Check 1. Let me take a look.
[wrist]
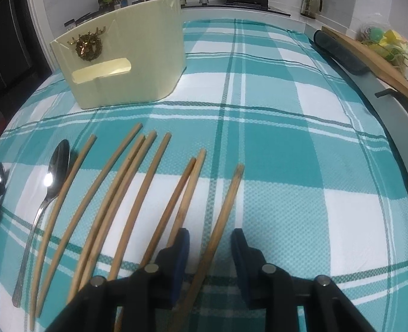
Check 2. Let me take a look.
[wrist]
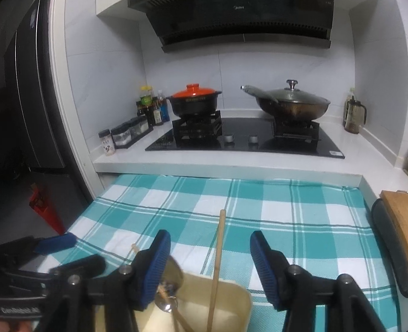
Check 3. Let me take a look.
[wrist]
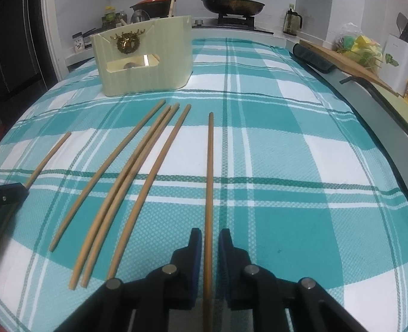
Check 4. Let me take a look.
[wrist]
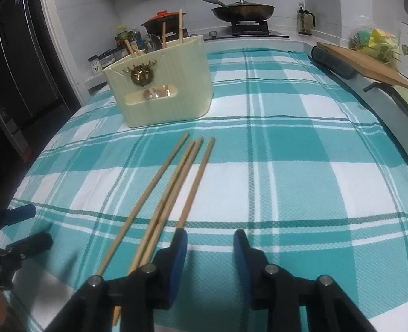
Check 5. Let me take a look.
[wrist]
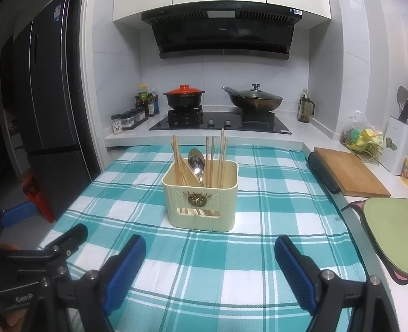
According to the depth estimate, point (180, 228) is 423 millimetres from the camera.
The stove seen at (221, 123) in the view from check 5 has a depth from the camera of 1004 millimetres.
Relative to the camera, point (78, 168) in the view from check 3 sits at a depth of 171 millimetres.
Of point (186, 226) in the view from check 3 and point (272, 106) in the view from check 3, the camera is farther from point (272, 106) in the view from check 3.
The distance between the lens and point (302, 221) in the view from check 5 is 411 millimetres.
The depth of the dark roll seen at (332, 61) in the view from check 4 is 337 millimetres.
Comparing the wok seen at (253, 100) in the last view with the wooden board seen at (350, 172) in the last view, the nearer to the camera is the wooden board.
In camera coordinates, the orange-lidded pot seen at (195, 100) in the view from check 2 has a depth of 716 millimetres.
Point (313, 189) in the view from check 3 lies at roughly 147 millimetres from the camera.
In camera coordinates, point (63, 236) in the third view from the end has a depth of 117 millimetres.
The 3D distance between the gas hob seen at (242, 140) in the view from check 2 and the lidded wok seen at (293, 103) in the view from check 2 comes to 236 millimetres.
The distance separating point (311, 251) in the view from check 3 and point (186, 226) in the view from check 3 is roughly 98 millimetres.
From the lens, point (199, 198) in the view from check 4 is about 183 millimetres away.
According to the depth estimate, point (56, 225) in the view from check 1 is 127 millimetres from the camera.
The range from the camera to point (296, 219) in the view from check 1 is 123 millimetres.
